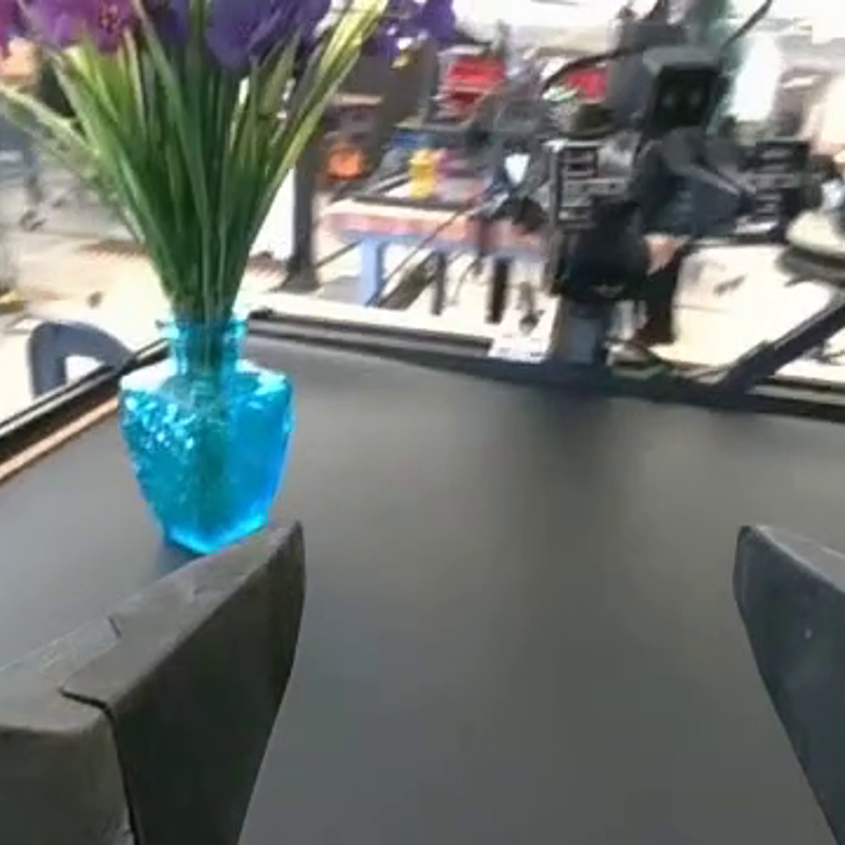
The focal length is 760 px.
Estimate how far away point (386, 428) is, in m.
0.591
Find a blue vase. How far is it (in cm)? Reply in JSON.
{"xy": [207, 407], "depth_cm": 38.3}
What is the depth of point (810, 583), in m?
0.087
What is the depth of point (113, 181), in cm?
33.2
